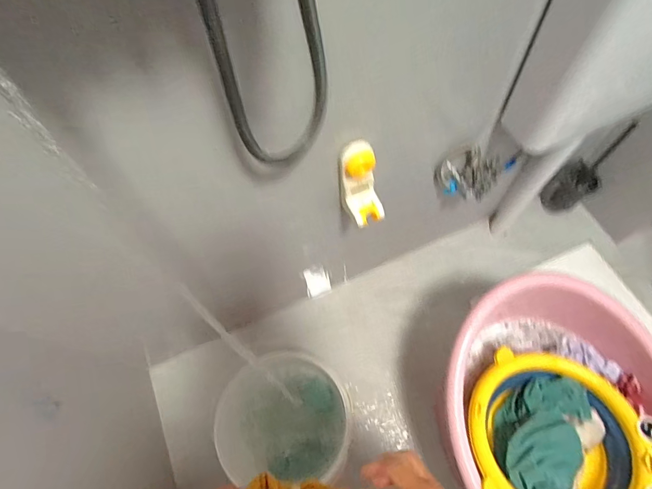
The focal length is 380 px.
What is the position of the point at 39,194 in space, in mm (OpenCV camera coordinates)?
(-421, -73, 583)

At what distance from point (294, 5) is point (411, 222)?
73.1 cm

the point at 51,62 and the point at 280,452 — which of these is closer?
the point at 51,62

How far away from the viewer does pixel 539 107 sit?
60.7cm

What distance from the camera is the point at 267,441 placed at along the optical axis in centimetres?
80.7

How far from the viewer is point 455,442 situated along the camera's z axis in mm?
647

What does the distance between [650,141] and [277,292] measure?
3.495 feet

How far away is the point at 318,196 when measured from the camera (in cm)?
95.5

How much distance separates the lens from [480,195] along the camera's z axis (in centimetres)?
79.9

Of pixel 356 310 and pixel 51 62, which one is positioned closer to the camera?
pixel 51 62

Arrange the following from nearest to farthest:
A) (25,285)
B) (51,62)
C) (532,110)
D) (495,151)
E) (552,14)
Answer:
(51,62) → (552,14) → (25,285) → (532,110) → (495,151)

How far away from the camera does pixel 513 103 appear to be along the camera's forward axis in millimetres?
651

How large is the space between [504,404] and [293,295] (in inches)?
22.31

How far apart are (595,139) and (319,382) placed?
0.942 m

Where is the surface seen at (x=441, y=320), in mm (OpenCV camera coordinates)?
(327, 214, 1052)

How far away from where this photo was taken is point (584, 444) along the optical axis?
646 millimetres

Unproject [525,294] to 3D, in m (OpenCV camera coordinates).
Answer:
(0.444, 0.112, 0.820)

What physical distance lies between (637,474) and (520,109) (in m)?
0.636

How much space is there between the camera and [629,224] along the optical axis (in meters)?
1.063

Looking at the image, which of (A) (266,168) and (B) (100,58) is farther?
(A) (266,168)

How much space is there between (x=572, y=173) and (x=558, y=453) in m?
0.768

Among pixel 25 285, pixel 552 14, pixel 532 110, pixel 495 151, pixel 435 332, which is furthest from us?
pixel 435 332

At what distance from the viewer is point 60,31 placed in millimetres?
341
